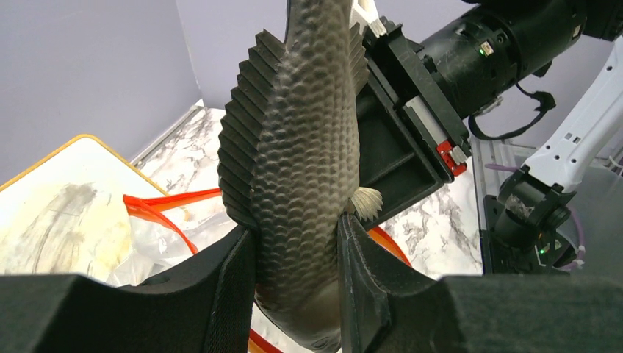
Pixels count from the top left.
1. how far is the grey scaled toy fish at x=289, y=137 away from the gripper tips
0.052 m.
